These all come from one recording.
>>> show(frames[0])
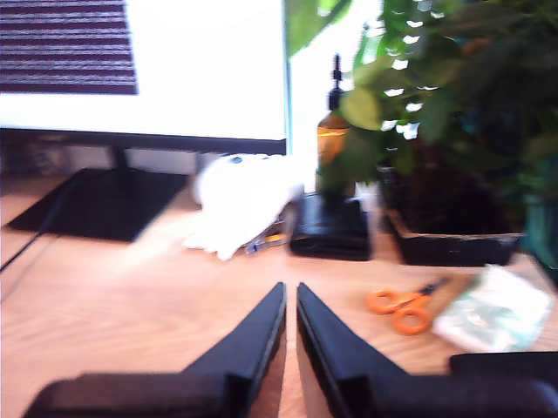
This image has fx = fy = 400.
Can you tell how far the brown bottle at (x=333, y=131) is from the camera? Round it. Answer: 50 centimetres
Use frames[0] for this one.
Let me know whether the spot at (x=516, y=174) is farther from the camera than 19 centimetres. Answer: yes
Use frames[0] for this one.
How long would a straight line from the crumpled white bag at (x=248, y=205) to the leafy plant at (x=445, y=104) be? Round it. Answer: 23 centimetres
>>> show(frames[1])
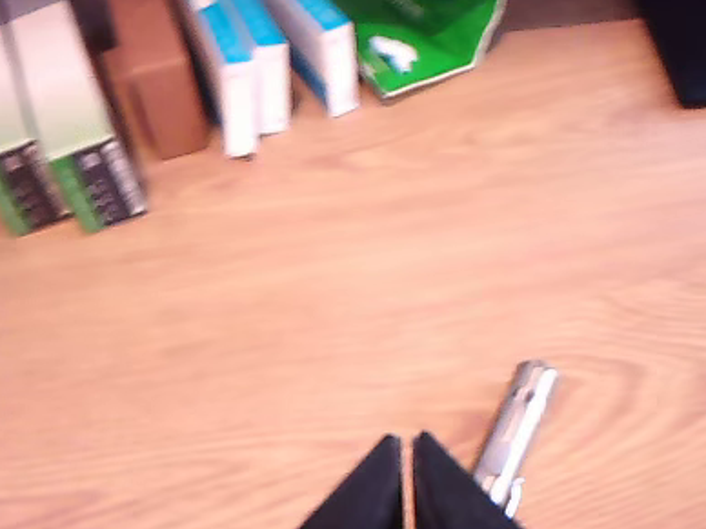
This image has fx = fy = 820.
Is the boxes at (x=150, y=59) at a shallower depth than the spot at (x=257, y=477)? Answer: no
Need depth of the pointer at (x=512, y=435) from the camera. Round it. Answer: 29 centimetres
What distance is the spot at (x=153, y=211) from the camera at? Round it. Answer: 41 centimetres
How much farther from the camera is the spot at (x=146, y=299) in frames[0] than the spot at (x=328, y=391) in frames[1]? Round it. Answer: 7 centimetres
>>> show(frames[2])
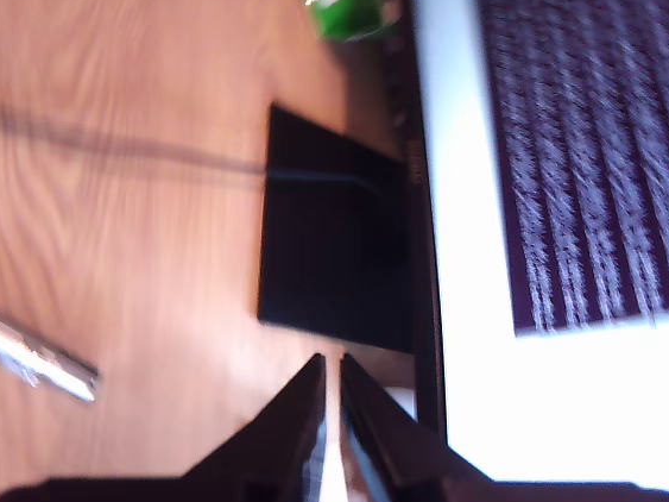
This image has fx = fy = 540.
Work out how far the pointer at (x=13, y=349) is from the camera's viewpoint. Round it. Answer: 26 centimetres
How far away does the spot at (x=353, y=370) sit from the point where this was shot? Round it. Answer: 12 centimetres
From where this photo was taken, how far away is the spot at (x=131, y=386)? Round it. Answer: 30 centimetres
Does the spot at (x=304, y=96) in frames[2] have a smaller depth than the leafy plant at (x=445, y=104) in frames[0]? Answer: no
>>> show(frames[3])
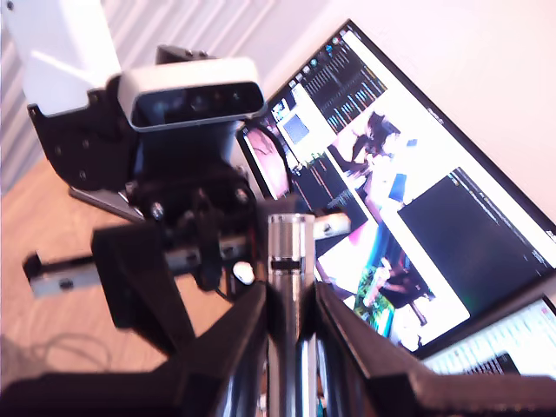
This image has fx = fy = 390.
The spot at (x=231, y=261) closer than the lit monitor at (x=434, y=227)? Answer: yes
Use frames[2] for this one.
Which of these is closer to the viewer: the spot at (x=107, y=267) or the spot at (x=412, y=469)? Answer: the spot at (x=412, y=469)
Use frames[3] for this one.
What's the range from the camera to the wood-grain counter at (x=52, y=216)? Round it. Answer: 59 centimetres
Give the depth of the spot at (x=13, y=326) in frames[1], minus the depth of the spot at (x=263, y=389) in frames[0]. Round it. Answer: 29 centimetres
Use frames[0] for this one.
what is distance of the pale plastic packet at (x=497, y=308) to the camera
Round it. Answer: 34 centimetres
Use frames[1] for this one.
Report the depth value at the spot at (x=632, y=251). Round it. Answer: 36 centimetres
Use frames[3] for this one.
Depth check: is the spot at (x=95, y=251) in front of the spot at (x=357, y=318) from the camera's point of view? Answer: no
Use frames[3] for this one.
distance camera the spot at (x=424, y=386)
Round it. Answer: 5 centimetres
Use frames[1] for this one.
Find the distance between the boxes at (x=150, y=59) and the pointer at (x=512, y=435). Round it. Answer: 25 centimetres
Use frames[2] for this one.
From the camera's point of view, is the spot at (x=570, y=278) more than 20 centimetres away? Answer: yes
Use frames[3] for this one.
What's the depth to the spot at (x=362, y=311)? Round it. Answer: 66 centimetres
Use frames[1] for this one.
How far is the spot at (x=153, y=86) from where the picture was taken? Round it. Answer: 41 centimetres
